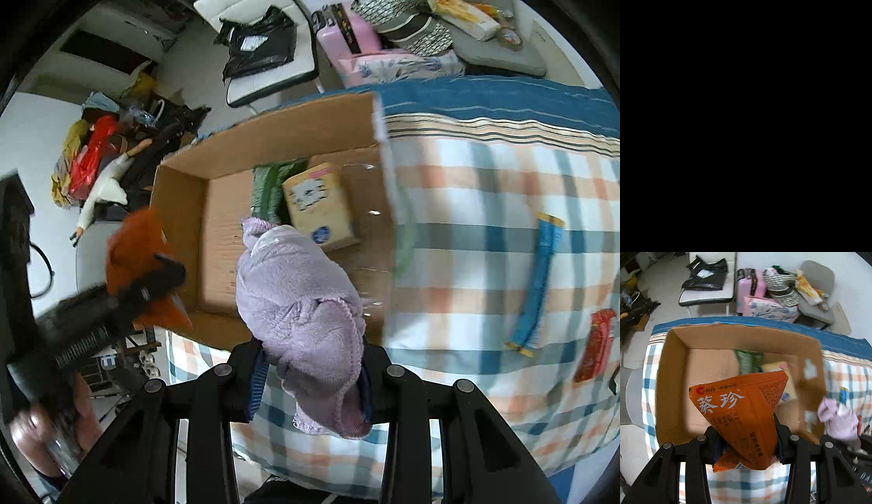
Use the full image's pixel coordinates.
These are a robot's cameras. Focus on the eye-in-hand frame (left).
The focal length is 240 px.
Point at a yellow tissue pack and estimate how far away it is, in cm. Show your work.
Location: (318, 205)
Edges: (290, 217), (347, 201)
Size in pixels = sqrt((347 - 290)**2 + (217 - 201)**2) = 59 px
Actual size ~ 6.7 cm
Depth = focal length * actual size / size in pixels = 240 * 6.7 / 59 = 27.3 cm
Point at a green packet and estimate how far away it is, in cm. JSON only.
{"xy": [268, 186], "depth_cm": 28.6}
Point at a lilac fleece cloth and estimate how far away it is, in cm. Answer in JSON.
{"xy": [298, 307], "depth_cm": 8.6}
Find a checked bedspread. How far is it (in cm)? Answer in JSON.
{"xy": [485, 202], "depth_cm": 22.0}
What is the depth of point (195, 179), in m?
0.37
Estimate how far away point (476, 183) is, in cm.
22.4
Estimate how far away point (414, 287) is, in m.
0.26
